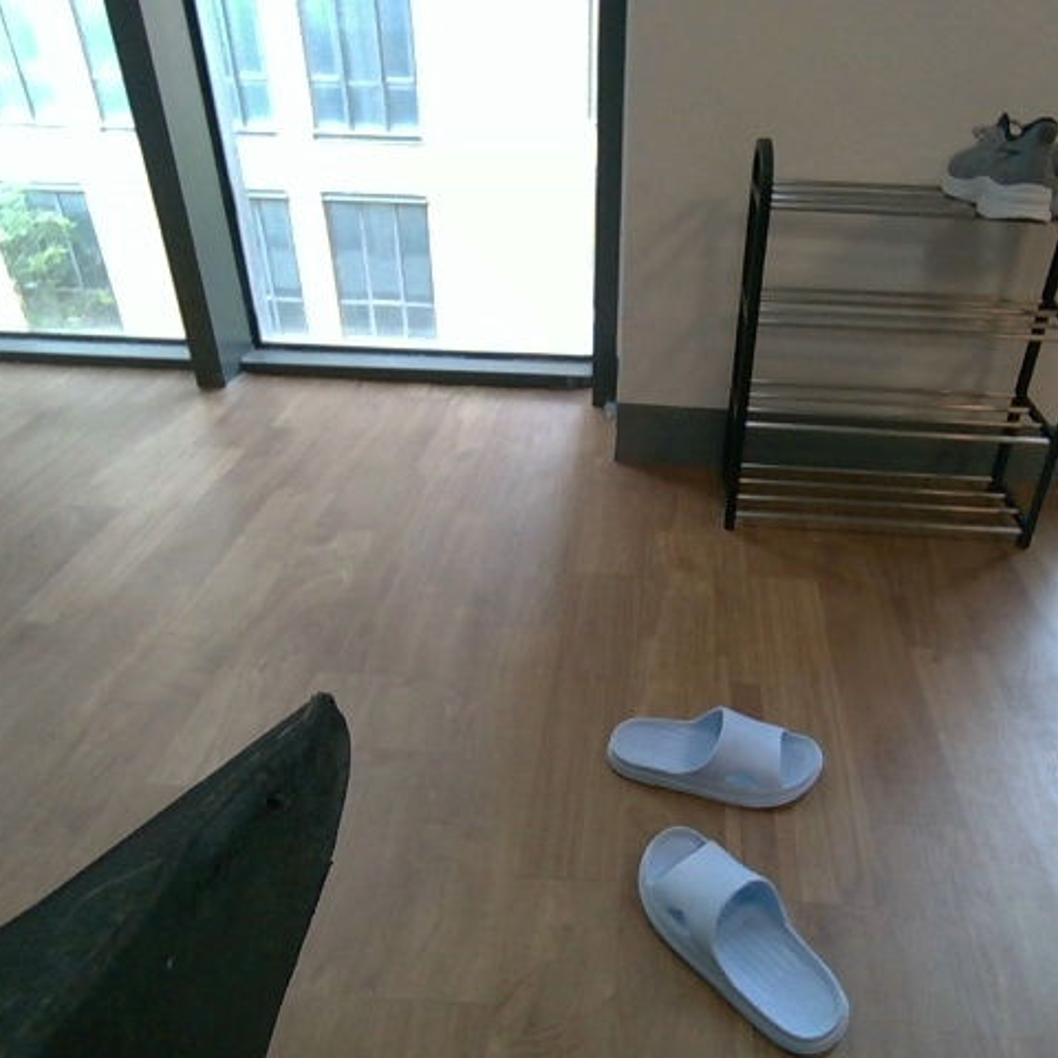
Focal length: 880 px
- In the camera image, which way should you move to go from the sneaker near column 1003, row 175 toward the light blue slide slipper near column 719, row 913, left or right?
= left
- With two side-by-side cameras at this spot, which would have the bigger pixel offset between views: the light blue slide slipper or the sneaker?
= the light blue slide slipper
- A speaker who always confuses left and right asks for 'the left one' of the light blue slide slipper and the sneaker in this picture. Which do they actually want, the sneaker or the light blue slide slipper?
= the sneaker
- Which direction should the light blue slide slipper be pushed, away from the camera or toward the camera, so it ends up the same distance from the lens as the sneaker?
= away from the camera
